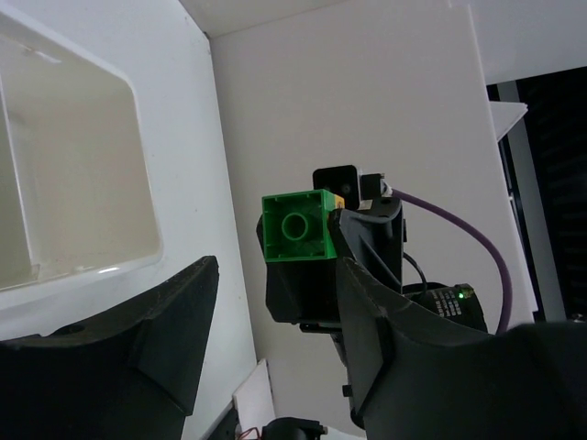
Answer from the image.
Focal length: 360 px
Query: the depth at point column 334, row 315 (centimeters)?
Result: about 22.0 centimeters
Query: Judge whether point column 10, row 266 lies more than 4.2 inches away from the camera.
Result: yes
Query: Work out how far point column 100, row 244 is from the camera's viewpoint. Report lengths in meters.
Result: about 0.273 meters
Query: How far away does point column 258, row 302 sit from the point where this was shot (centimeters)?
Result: about 75.6 centimeters
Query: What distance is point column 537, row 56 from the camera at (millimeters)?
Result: about 927 millimeters
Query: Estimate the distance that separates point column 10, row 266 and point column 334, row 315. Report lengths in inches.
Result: about 7.2 inches
